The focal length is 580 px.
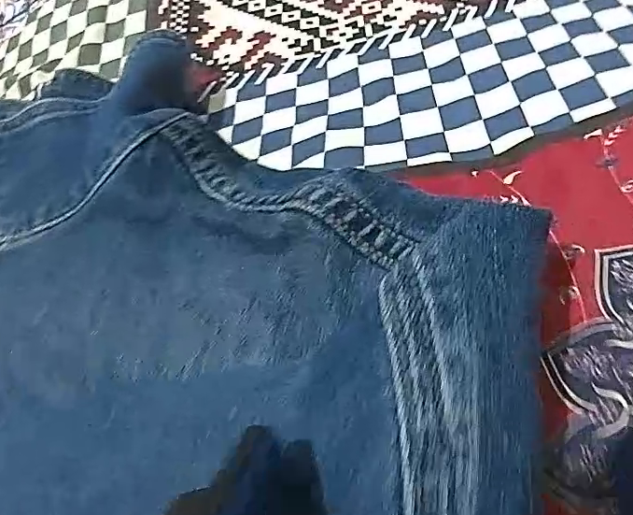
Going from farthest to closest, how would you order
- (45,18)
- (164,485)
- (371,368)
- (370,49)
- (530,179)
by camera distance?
(45,18) → (370,49) → (530,179) → (164,485) → (371,368)

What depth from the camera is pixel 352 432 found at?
0.386 feet

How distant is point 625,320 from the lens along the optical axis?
12.8cm

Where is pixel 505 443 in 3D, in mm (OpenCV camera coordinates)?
(35, 36, 102)

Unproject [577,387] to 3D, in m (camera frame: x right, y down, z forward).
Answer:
(0.062, 0.031, 0.126)

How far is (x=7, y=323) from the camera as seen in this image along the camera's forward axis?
0.193 meters

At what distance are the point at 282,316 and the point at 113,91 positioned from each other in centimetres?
14.6

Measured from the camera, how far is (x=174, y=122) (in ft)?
0.689

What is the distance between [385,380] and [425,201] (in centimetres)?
6.6

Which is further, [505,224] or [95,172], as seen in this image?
[95,172]

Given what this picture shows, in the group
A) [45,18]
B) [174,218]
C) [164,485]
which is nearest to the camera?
[164,485]

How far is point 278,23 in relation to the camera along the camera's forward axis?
0.956 feet

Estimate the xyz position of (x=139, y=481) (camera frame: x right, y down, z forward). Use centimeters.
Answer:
(-5.2, 6.0, 14.7)

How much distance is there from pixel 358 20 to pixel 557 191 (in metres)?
0.161

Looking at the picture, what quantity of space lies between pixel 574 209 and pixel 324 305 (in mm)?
77

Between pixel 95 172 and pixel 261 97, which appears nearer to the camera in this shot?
pixel 95 172

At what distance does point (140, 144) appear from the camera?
20.5cm

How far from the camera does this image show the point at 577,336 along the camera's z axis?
0.133m

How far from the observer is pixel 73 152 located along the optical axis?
22.3cm

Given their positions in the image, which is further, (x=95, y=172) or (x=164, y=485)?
(x=95, y=172)

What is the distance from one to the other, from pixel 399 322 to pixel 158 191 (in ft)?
0.374

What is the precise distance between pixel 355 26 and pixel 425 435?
22.5 cm

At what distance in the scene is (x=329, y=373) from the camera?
0.134m
